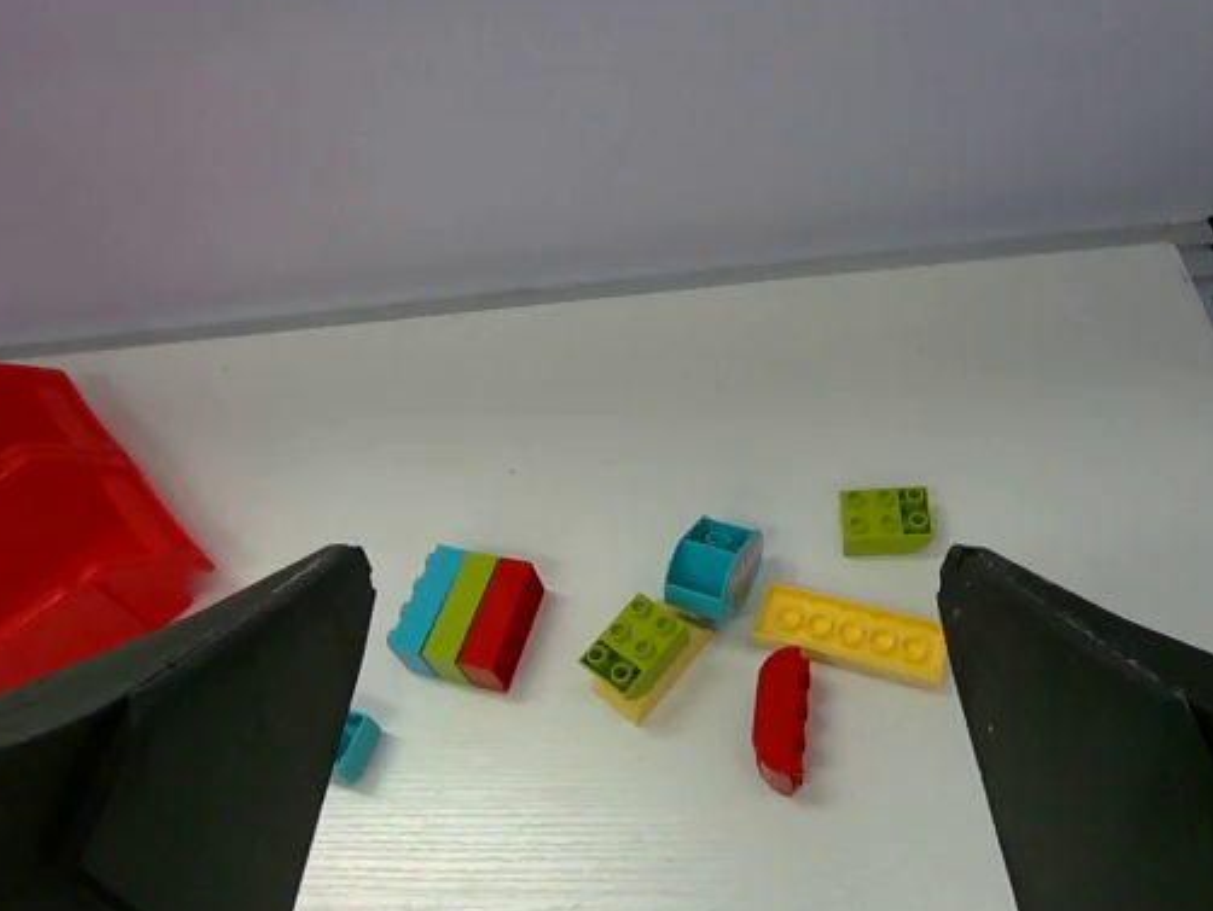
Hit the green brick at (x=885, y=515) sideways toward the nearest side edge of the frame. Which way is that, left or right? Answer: Right
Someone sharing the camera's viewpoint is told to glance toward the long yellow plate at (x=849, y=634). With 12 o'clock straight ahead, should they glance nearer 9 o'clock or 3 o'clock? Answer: 3 o'clock
